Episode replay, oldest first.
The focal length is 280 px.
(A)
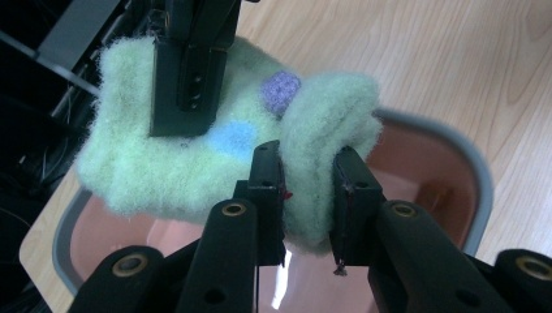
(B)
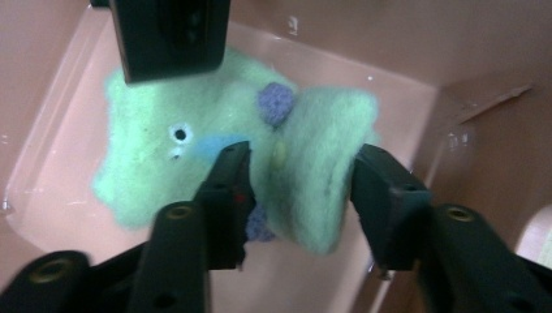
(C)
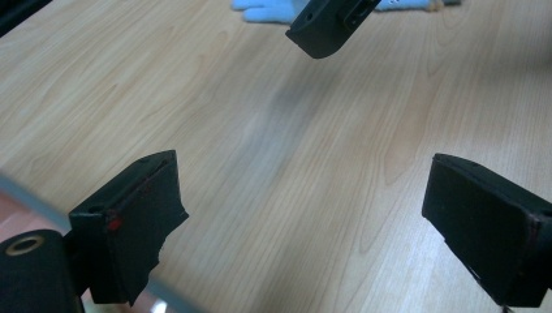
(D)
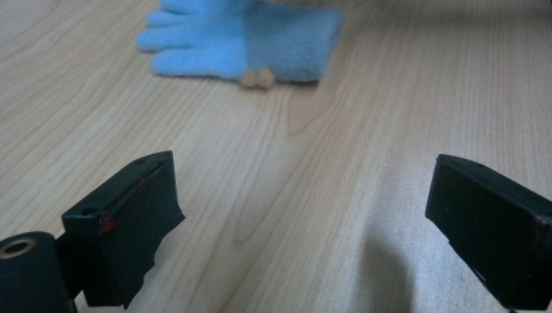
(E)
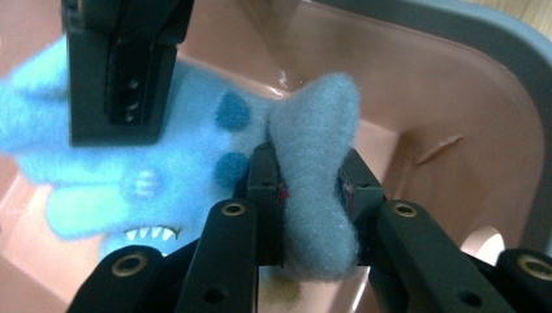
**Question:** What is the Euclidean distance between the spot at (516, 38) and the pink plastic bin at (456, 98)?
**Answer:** 1.3 in

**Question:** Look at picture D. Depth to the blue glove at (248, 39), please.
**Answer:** 6.6 in

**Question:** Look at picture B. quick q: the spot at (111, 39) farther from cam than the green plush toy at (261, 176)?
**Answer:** yes

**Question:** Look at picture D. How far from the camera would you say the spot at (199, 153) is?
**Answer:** 5.4 in

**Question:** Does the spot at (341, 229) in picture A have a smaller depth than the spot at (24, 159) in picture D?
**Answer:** yes

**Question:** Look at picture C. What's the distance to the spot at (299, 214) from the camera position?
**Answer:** 8.5 in

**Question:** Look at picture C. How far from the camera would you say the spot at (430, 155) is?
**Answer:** 9.2 in

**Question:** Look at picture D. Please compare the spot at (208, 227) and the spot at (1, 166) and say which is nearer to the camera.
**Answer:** the spot at (208, 227)

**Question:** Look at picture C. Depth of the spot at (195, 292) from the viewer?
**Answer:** 7.7 in

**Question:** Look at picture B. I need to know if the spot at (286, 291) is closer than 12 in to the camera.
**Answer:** yes

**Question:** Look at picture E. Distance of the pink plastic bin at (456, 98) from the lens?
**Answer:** 4.4 in

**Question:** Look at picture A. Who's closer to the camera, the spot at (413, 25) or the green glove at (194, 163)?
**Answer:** the green glove at (194, 163)

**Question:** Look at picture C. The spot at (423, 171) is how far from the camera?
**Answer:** 9.0 in

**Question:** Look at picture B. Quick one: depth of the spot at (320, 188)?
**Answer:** 3.3 in

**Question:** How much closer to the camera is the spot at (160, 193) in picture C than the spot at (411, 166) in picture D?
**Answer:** 2.1 in

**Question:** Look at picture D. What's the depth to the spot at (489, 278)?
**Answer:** 2.7 in

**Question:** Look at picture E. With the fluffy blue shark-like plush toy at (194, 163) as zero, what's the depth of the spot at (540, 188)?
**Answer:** -1.6 in

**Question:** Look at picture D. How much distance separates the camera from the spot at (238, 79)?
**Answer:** 6.4 in

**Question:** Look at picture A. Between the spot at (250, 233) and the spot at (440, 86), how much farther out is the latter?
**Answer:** 6.9 in

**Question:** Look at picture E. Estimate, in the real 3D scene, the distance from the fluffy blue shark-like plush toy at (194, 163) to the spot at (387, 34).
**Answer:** 3.5 in

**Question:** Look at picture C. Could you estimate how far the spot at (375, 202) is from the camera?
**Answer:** 8.6 in

